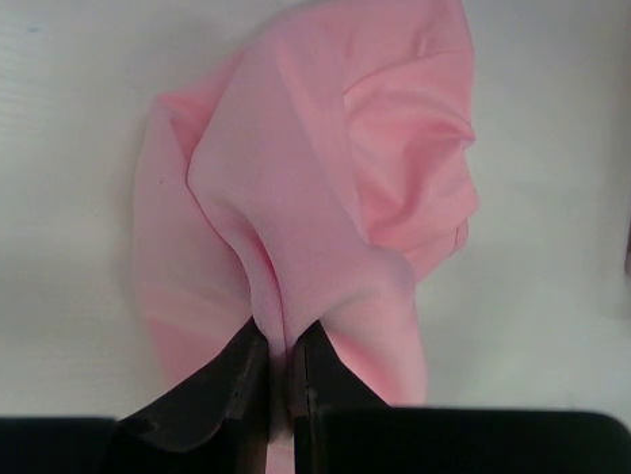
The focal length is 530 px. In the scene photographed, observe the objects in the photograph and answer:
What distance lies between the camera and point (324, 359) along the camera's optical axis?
4.16 inches

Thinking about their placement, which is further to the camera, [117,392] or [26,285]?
[117,392]

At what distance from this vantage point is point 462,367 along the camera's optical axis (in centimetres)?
38.8

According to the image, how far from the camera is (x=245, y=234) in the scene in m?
0.147

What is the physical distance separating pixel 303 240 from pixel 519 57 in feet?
1.033

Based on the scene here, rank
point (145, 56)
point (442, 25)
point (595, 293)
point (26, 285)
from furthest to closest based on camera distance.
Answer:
point (595, 293) > point (442, 25) > point (145, 56) > point (26, 285)

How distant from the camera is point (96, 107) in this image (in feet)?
0.749

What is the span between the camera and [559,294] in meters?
0.452

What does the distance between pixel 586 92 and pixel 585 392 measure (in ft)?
0.896

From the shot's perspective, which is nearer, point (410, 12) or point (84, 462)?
point (84, 462)

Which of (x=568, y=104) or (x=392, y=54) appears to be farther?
(x=568, y=104)

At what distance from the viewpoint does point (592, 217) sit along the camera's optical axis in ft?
1.538

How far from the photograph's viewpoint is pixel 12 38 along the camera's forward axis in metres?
0.208

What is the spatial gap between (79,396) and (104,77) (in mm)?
142

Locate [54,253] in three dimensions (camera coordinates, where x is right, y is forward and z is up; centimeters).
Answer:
(-11.2, 22.3, -0.7)

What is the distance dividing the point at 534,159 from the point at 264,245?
0.332 meters

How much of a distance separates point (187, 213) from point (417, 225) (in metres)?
0.143

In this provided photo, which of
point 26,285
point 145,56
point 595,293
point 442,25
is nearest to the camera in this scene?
point 26,285

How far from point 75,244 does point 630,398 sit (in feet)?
1.874

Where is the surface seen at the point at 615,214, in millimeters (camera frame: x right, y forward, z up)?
(276, 491, 20)

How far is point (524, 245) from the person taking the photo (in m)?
0.416

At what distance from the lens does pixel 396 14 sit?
0.957ft

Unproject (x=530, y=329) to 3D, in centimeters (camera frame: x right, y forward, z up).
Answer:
(17.6, 43.3, -7.6)
